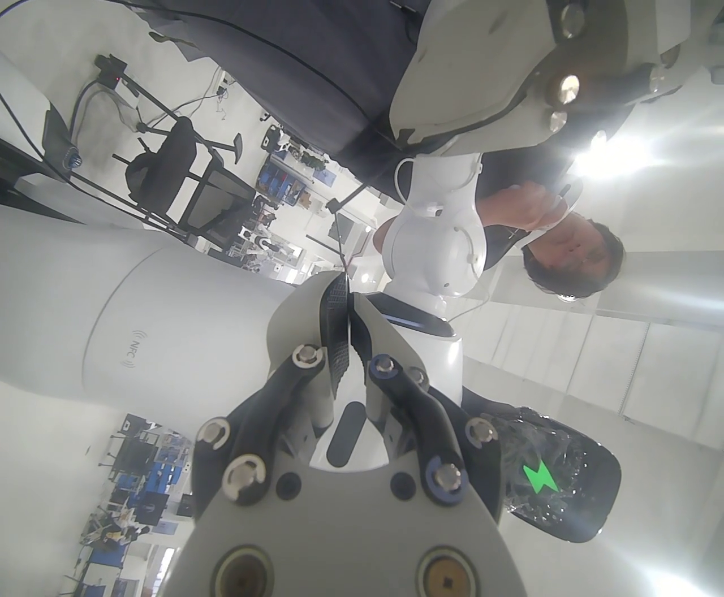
What's the z-distance of pixel 92,487 from the camera?
=> Relative to the camera, pixel 92,487 sits at a depth of 2.738 m.
So how far away from us is pixel 453,72 in this picture?
=> From the viewpoint of this photo, pixel 453,72 is 0.066 m away.
Tell me the distance from the viewpoint to pixel 309,331.
=> From the viewpoint of this photo, pixel 309,331 is 0.099 m away.
Which has the lower depth value, pixel 492,574 or pixel 81,238?
=> Comparing how far pixel 492,574 and pixel 81,238 are from the camera, the nearer is pixel 492,574.
Determine whether pixel 154,552 is positioned farther from the camera than pixel 576,337. Write 1 for yes and 0 for no.
=> 0
Checking: how far is pixel 81,238 from pixel 154,552?
=> The distance from pixel 81,238 to pixel 154,552 is 5.180 m.
Report the point-to-point distance between pixel 492,574 and pixel 576,337.
=> The direct distance between pixel 492,574 and pixel 576,337 works out to 5.892 m.
